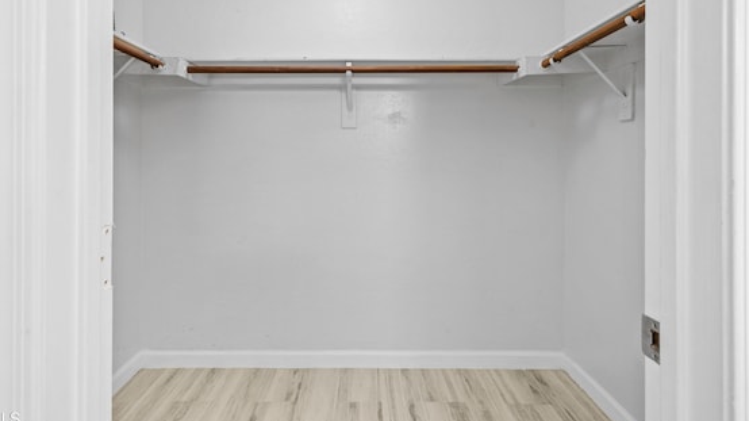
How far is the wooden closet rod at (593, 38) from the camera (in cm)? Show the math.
Opposite edges: (541, 66), (645, 9)
True span ≈ 39.8 cm
Span in the image = √((645 - 541)² + (66 - 9)²) = 119 px
Focal length ≈ 530 px
Depth = focal length × true span / span in the image = 530 × 39.8 / 119 = 177.3 cm
